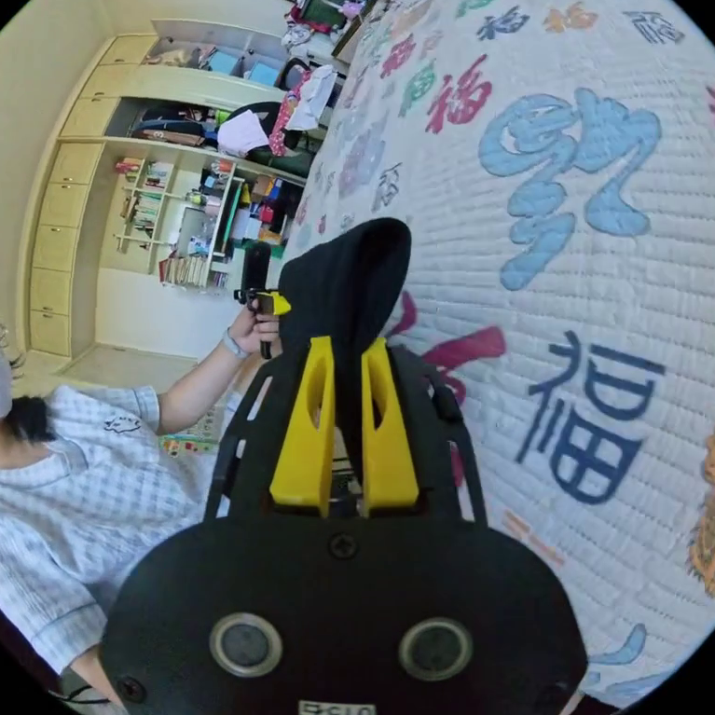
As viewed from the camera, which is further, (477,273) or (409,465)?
(477,273)

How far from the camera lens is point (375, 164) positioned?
1.082ft

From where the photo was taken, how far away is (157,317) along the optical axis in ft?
6.938

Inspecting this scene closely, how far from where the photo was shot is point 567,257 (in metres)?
0.114

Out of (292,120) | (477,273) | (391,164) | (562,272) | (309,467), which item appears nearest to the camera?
(309,467)

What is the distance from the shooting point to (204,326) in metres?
2.364

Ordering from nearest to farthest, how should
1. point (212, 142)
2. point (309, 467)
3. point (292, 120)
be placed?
point (309, 467), point (292, 120), point (212, 142)

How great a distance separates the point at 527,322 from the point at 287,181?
2.403 m

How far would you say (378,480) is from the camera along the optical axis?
6.4cm

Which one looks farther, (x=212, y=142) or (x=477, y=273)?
(x=212, y=142)

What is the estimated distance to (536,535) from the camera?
4.28 inches

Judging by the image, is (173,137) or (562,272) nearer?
(562,272)

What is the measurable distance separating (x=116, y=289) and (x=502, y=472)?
10.060ft

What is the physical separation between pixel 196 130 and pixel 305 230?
203.3 centimetres

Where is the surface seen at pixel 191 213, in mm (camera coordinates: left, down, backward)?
(1529, -1316, -1879)

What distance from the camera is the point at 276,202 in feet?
6.489

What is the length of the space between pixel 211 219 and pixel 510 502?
2572 mm

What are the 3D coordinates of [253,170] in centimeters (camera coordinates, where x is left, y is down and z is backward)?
(87.5, -158.7, -175.1)

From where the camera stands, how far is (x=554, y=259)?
0.399 ft

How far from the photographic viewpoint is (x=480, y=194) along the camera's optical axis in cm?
16.9

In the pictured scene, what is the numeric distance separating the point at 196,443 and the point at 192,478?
1.349 metres

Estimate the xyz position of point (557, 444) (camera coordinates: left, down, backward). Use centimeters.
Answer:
(-10.9, 4.8, -11.4)

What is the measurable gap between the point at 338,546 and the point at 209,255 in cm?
234.0
